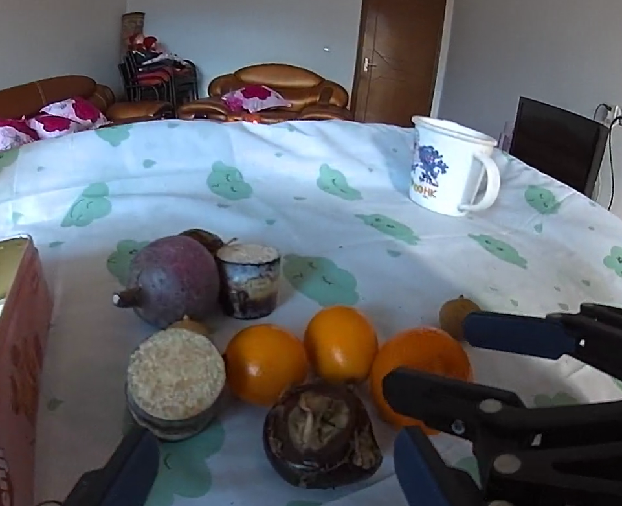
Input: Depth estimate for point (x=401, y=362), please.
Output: Roughly 155 mm
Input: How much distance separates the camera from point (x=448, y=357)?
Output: Roughly 159 mm
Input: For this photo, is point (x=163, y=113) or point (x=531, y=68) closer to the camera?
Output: Point (x=531, y=68)
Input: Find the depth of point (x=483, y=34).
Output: Roughly 3000 mm
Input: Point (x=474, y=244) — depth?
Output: Roughly 361 mm
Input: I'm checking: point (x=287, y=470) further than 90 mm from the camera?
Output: Yes
